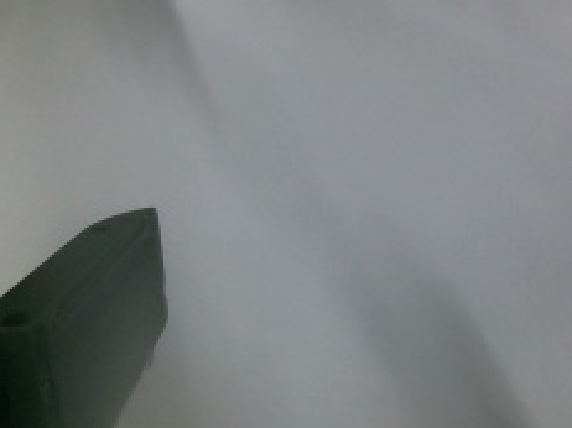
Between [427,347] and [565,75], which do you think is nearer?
[427,347]

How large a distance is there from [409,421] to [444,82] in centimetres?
12.2

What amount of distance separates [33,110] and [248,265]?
120 mm

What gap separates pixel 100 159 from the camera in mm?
210

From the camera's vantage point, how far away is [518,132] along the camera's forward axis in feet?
0.60

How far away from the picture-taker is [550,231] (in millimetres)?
163

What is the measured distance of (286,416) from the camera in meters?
0.15

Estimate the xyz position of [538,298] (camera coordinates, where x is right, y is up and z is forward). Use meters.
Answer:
(0.075, -0.025, 0.154)

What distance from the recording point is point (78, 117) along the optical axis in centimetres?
22.3

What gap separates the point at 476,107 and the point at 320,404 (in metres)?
0.12

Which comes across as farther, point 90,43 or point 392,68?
point 90,43

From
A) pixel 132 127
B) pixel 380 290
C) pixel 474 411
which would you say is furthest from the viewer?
pixel 132 127

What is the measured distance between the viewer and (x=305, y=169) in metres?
0.19

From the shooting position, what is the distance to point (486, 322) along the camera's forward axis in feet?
0.50

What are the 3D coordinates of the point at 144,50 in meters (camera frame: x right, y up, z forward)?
(-0.060, 0.070, 0.235)

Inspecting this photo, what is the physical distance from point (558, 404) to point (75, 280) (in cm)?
12.8

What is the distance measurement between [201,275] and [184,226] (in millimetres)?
20

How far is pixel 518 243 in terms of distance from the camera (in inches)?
6.41

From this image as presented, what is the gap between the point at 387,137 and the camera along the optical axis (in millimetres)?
191

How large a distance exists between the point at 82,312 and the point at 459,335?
0.11m

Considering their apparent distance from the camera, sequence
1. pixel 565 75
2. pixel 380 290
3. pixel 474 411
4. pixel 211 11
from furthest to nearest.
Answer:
pixel 211 11 → pixel 565 75 → pixel 380 290 → pixel 474 411

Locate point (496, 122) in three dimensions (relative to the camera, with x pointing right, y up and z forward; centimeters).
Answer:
(7.6, 3.3, 18.5)

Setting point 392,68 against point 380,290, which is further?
point 392,68
